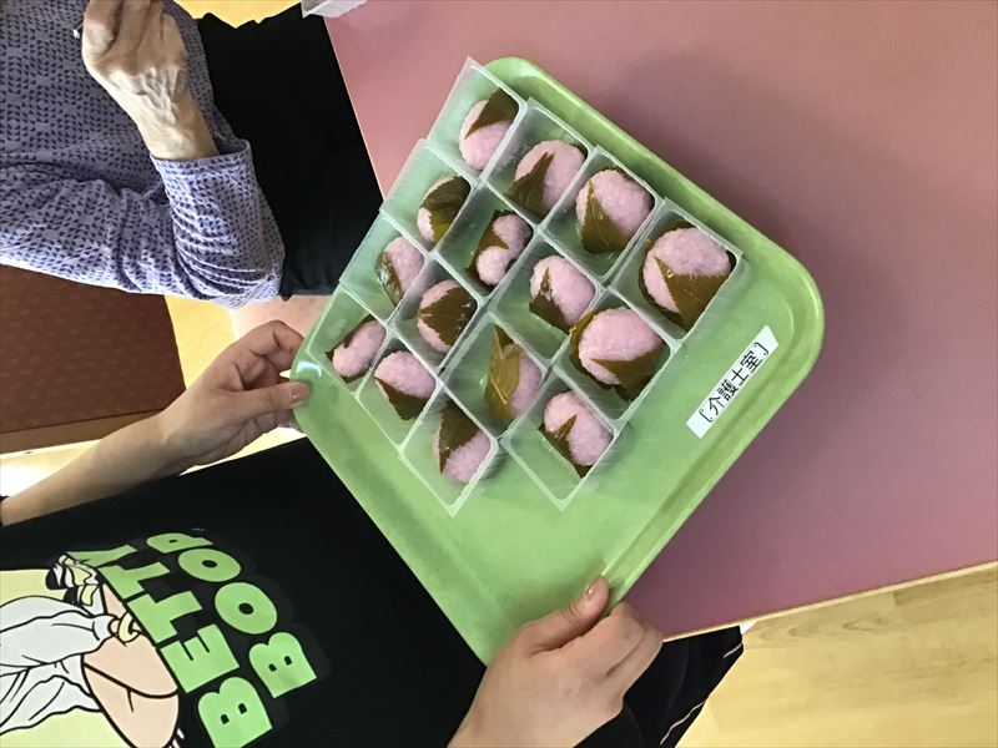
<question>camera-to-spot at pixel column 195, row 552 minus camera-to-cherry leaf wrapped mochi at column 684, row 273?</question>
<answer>10.6 cm</answer>
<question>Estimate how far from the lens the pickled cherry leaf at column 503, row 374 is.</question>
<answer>73.5 cm</answer>
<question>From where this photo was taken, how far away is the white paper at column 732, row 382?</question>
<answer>67.9 cm</answer>
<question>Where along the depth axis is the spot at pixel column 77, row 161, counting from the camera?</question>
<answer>93.5 cm</answer>
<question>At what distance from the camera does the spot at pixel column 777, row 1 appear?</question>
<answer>71.3 cm</answer>
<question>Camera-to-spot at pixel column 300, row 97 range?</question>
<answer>106.2 cm</answer>
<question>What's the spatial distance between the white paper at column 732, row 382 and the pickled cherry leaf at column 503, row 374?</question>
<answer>14.1 cm</answer>
